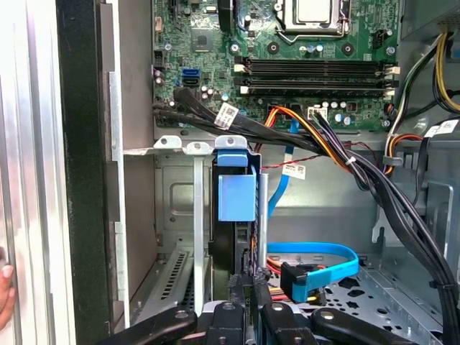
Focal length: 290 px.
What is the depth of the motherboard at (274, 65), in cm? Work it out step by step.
Actual span ≈ 23.5 cm
Edge pixels: (153, 65), (396, 65)
Apparent span = 396 - 153 = 243 px
Distance = focal length · actual span / apparent span = 290 · 23.5 / 243 = 28.0 cm
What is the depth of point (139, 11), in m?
0.246
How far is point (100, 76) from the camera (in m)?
0.136
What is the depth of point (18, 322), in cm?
33.4
